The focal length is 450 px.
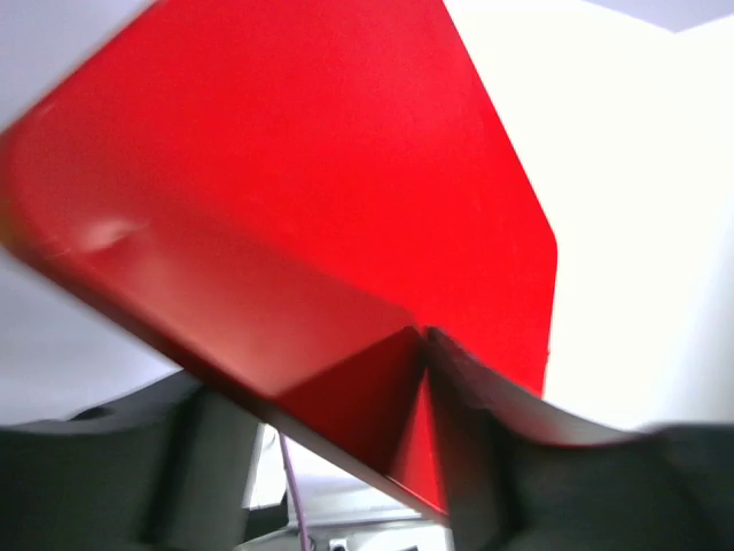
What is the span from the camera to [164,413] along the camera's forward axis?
74 millimetres

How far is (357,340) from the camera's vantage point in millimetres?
121

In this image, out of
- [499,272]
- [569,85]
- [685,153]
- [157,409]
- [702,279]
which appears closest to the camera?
[157,409]

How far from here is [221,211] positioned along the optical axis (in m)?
0.096

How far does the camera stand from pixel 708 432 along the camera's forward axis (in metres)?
0.034

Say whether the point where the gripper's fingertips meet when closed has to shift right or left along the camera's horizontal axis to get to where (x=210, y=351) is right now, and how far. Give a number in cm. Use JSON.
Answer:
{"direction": "left", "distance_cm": 2.5}

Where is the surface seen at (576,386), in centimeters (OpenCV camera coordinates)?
(48.7, 24.9, 103.1)

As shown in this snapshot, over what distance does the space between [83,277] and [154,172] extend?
0.079ft

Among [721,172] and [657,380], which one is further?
[657,380]

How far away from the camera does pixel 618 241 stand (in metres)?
0.974

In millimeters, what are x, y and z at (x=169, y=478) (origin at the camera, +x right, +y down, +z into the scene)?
(-32, 33, 73)

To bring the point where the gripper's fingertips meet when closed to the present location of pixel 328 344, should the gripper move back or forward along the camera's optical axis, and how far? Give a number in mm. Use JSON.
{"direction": "back", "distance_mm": 36}

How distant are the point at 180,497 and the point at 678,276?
1.224 metres

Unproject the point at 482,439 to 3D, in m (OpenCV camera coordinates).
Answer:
(0.020, 0.027, 0.077)

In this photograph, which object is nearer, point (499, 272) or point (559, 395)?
point (499, 272)

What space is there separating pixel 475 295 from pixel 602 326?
0.970 metres

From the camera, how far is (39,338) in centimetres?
69.5

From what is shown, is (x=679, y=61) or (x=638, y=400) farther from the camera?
(x=638, y=400)

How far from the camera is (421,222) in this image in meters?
0.159

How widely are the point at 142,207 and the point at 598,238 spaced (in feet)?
3.378

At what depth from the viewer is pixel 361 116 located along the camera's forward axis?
0.140 metres

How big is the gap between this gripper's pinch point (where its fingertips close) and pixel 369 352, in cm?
2.7

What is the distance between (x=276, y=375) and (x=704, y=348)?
1.336 meters

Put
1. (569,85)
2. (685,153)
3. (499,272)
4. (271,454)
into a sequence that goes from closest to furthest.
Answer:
(499,272), (271,454), (569,85), (685,153)

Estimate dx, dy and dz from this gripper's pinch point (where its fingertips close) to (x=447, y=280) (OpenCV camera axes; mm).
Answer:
(36, -17, 17)

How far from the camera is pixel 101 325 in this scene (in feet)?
2.342

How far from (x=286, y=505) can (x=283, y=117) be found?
1.539ft
